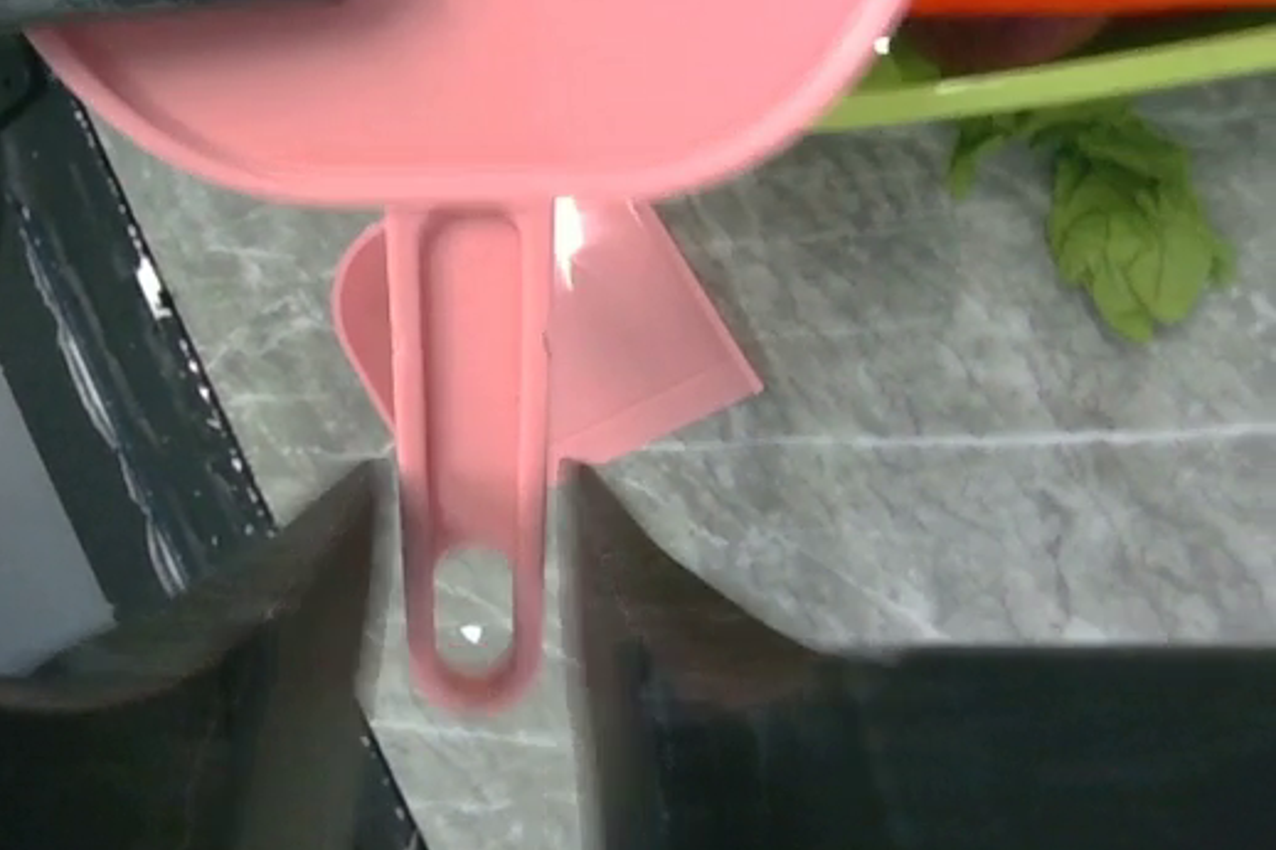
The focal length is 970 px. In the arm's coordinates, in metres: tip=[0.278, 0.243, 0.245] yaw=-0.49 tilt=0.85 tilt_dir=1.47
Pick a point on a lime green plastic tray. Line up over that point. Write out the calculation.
Lime green plastic tray: at (1141, 57)
Spot straight below the gripper: (471, 486)
Error right in the picture ≈ 0.108 m
Error up in the picture ≈ 0.084 m
Picture right, in the arm's axes = (cos(yaw), sin(yaw)) = (cos(-0.49), sin(-0.49)) = (0.882, -0.471)
Picture up, in the arm's axes = (-sin(yaw), cos(yaw)) = (0.471, 0.882)
Move = error right × picture right + error up × picture up = 0.108 × (0.882, -0.471) + 0.084 × (0.471, 0.882) = (0.135, 0.023) m
New position = tip + move = (0.278, 0.243) + (0.135, 0.023) = (0.413, 0.266) m
Distance to move = √(0.135² + 0.023²) = 0.137 m
Lined up already (within 0.02 m)? 0.137 ≥ 0.02, so no
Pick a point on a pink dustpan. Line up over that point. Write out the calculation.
Pink dustpan: at (644, 358)
Spot straight below the gripper: (471, 486)
Error right in the picture ≈ -0.039 m, ignoring height (the point only appears right of the landing spot because of the viewpoint)
Error up in the picture ≈ -0.003 m
Picture right, in the arm's axes = (cos(yaw), sin(yaw)) = (cos(-0.49), sin(-0.49)) = (0.882, -0.471)
Picture up, in the arm's axes = (-sin(yaw), cos(yaw)) = (0.471, 0.882)
Move = error right × picture right + error up × picture up = -0.039 × (0.882, -0.471) + (-0.003) × (0.471, 0.882) = (-0.036, 0.016) m
New position = tip + move = (0.278, 0.243) + (-0.036, 0.016) = (0.242, 0.259) m
Distance to move = √((-0.036)² + 0.016²) = 0.039 m
Lined up already (within 0.02 m)? 0.039 ≥ 0.02, so no
